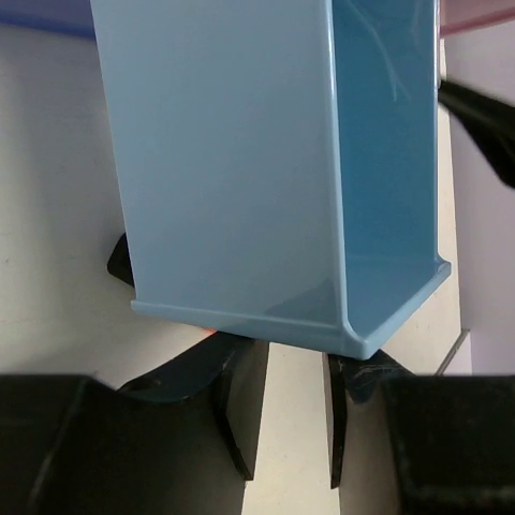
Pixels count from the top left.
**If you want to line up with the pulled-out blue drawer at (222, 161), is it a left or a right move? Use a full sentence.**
With respect to the fingers, the pulled-out blue drawer at (222, 161) is located on the left.

